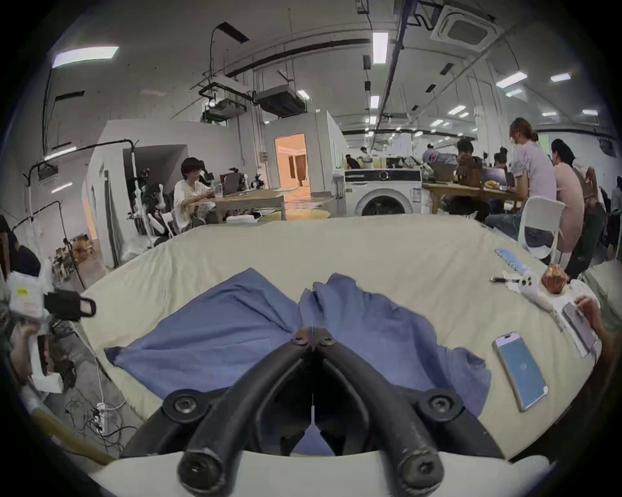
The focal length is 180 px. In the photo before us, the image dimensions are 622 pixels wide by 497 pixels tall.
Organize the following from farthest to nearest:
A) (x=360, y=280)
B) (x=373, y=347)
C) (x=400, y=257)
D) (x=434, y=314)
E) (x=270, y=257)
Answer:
(x=270, y=257) > (x=400, y=257) > (x=360, y=280) > (x=434, y=314) > (x=373, y=347)

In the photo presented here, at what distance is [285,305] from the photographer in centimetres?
35.6

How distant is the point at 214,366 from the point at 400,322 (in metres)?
0.309

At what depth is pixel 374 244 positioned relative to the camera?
63.1 centimetres

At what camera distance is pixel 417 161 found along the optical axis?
1.296 m

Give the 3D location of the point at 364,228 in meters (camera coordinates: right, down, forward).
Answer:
(0.248, -0.093, 0.820)

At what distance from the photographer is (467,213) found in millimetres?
1610

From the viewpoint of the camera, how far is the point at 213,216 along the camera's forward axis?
5.498ft

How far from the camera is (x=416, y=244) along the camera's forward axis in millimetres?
586

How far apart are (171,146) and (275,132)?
3570 mm

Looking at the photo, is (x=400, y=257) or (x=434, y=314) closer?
(x=434, y=314)

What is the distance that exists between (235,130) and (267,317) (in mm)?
6940

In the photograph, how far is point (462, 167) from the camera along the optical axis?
103.6cm

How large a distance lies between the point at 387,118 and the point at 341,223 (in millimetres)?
7913

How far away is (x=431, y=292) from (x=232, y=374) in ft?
1.339

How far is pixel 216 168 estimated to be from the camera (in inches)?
189.93

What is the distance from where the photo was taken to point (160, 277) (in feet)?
1.697

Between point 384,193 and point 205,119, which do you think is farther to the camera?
point 205,119

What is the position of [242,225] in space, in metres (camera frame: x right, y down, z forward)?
(-0.462, -0.162, 1.186)

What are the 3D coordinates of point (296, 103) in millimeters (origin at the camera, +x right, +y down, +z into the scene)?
(-436, -4539, 4586)

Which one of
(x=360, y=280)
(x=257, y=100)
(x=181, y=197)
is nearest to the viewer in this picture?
(x=360, y=280)

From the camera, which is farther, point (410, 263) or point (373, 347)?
point (410, 263)

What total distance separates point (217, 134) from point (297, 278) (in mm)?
6288
